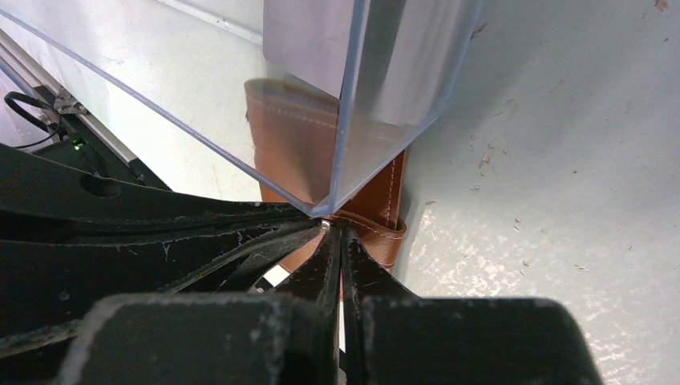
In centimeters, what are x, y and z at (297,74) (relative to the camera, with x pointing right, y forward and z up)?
(-1.5, 11.8, 4.1)

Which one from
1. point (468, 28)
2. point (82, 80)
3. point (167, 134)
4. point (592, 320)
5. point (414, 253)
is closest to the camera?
point (468, 28)

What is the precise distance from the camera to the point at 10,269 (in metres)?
0.062

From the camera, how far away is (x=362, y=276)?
9.1 centimetres

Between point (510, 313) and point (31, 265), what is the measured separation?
3.24 inches

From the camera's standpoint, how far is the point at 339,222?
5.92 inches

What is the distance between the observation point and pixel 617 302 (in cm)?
11.0

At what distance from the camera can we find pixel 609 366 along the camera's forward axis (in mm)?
123

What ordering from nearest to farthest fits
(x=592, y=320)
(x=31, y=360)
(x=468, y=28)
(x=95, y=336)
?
(x=95, y=336) → (x=31, y=360) → (x=468, y=28) → (x=592, y=320)

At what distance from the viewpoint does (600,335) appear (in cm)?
11.9

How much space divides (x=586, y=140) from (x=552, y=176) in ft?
0.046

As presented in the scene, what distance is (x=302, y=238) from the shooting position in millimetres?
141

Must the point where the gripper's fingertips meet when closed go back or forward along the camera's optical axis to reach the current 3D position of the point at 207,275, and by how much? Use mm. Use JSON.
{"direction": "back", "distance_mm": 41}

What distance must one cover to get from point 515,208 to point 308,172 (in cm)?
8.1

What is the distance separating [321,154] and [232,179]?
100mm

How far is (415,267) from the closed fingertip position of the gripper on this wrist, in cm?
3.9

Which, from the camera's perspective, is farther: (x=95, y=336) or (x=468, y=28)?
(x=468, y=28)

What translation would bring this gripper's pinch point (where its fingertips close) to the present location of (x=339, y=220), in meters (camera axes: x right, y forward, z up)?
(-0.001, 0.001, 0.006)

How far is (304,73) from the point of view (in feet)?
0.380

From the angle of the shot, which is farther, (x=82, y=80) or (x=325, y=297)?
(x=82, y=80)

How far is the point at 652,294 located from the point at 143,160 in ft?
1.097

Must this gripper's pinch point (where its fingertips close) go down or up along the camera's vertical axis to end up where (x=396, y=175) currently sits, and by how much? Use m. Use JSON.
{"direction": "up", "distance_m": 0.024}

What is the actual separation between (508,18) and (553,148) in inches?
1.51

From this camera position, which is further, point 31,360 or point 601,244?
point 601,244

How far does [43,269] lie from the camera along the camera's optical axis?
6.6 cm

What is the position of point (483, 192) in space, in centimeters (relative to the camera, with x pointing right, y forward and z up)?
(4.9, 11.9, 0.1)

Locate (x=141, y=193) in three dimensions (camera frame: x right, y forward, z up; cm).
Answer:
(-5.7, 9.7, 0.0)
